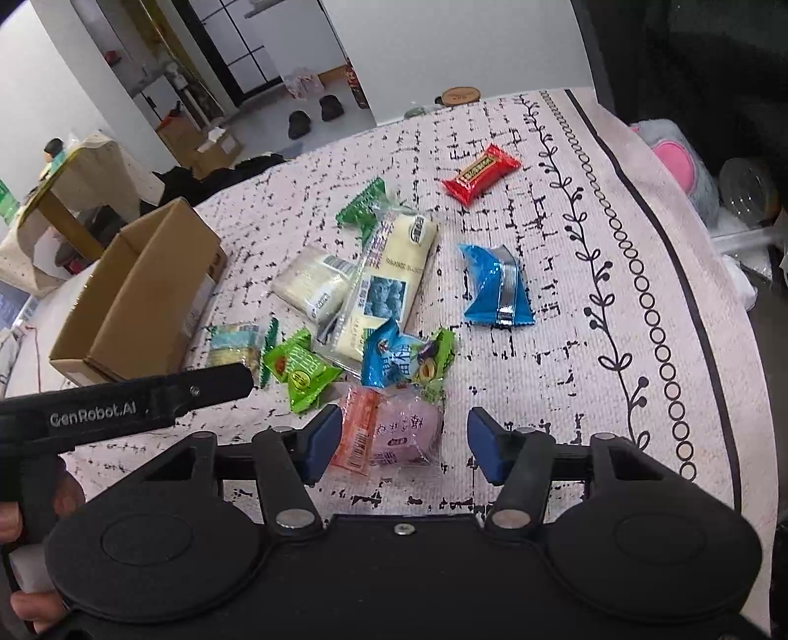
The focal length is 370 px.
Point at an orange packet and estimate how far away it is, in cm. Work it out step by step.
Location: (357, 429)
Opposite edges: (349, 471), (365, 387)
Size in pixels = sqrt((365 - 349)^2 + (471 - 387)^2) = 86 px
Real size ≈ 5.2 cm
Distance from the camera = focal length * real size / size in pixels = 370 * 5.2 / 86 = 22.4 cm
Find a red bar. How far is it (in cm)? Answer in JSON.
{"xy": [480, 173], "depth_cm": 28.9}
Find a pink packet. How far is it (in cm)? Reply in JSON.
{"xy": [407, 429], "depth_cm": 19.3}
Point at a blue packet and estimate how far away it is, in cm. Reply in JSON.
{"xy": [498, 286], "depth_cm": 21.6}
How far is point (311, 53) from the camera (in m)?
1.919
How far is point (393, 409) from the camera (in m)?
0.205
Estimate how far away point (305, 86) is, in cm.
194.9
